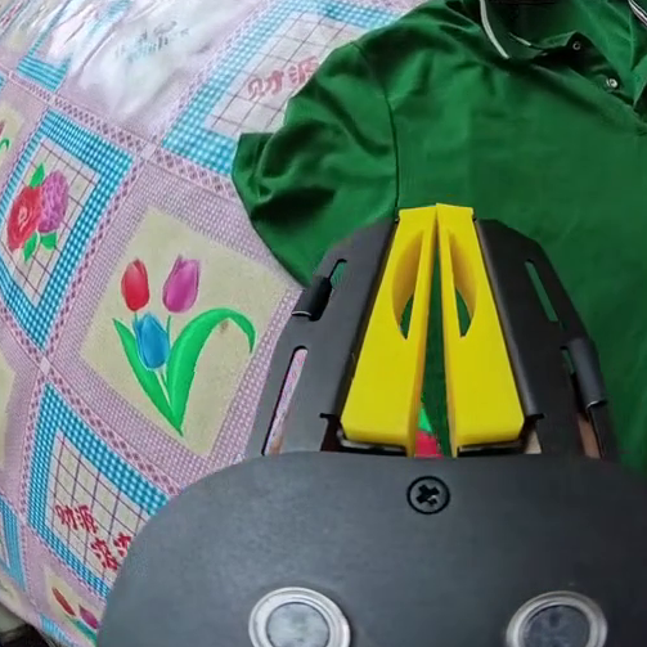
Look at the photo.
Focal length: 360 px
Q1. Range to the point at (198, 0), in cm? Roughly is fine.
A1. 40 centimetres

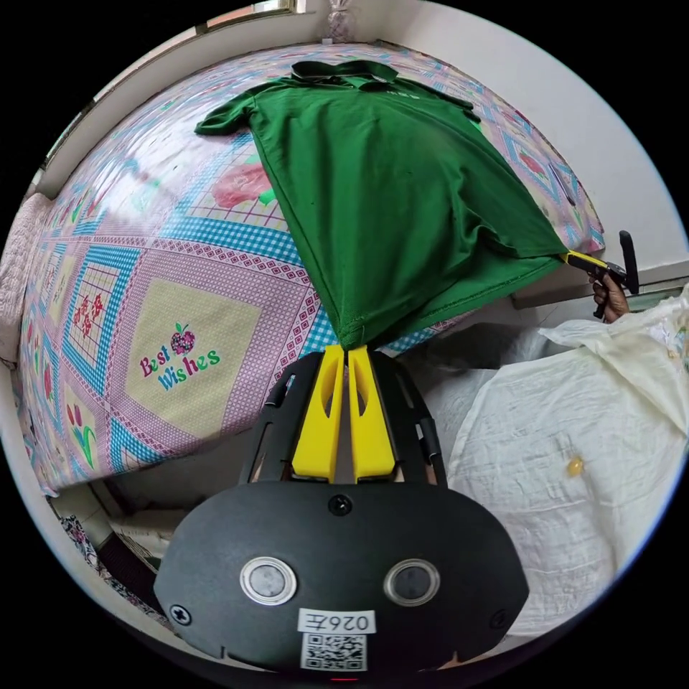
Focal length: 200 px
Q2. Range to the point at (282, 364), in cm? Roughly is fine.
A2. 23 centimetres

